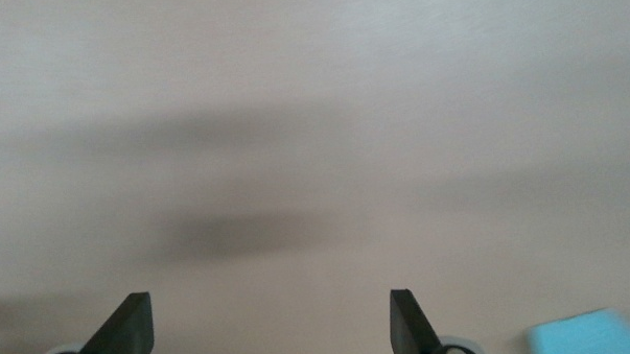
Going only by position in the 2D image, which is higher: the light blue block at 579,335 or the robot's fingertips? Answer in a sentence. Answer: In the 2D image, the robot's fingertips appear higher than the light blue block at 579,335.
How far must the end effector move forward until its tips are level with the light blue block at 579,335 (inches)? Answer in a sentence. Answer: Ignoring sideways offset, the light blue block at 579,335 is ahead of the fingertips along the gripper's pointing direction by 5.8 in.
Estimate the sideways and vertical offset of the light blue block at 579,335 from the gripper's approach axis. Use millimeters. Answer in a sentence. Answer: Aligning the claw with the light blue block at 579,335 in the gripper's frame takes 239 mm to the right and 110 mm down.
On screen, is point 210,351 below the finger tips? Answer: Yes.
